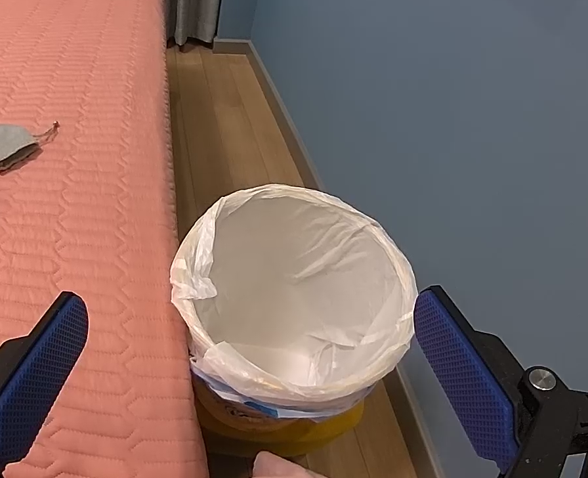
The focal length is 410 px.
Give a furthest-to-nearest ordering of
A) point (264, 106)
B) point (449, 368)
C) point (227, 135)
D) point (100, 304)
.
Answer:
1. point (264, 106)
2. point (227, 135)
3. point (100, 304)
4. point (449, 368)

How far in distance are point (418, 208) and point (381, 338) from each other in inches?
17.44

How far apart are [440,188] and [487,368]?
0.694 m

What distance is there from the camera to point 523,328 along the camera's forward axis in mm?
558

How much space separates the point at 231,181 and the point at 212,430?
882 millimetres

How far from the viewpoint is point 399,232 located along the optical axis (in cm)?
86.9

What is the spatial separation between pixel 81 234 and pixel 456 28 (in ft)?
2.184

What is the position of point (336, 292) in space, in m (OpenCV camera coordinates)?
(0.056, 0.071, 0.535)

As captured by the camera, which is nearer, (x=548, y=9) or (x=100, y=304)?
(x=100, y=304)

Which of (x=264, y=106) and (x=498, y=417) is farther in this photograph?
(x=264, y=106)

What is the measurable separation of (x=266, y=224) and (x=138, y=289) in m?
0.180

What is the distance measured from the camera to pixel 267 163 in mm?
1337

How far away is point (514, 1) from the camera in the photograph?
47.4cm

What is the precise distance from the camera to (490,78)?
0.563m

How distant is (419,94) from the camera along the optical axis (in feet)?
2.438

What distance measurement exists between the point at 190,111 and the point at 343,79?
26.78 inches

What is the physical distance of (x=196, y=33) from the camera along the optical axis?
5.725 ft

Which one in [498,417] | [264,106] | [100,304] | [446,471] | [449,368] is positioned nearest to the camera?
[498,417]

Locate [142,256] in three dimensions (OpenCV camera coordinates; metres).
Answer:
(-0.148, 0.020, 0.384)

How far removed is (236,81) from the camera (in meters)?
1.652

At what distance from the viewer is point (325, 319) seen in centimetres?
56.4

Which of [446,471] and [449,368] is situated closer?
[449,368]

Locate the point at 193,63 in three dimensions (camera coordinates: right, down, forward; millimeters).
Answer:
(-451, -798, 1697)
